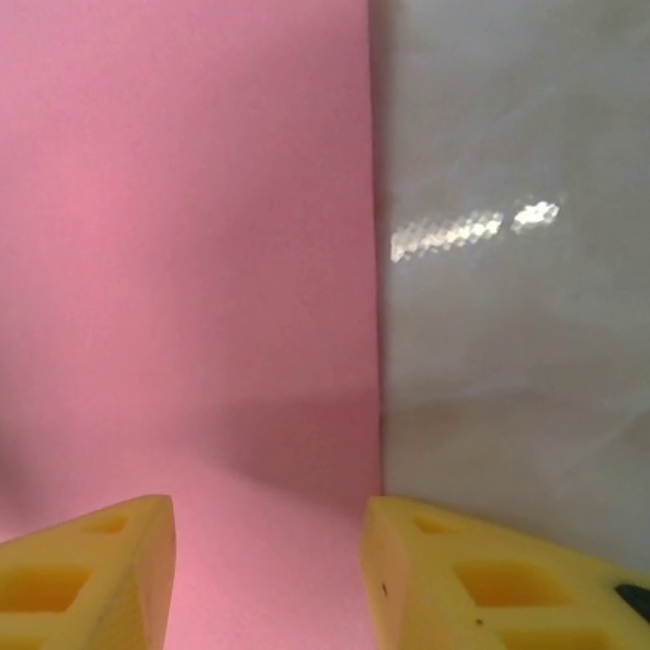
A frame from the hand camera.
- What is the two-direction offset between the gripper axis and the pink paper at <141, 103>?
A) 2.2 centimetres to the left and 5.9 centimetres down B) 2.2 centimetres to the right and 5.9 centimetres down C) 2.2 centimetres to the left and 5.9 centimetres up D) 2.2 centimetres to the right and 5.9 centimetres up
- C
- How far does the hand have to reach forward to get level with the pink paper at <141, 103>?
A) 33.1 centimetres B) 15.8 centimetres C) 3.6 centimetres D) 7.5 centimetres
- C
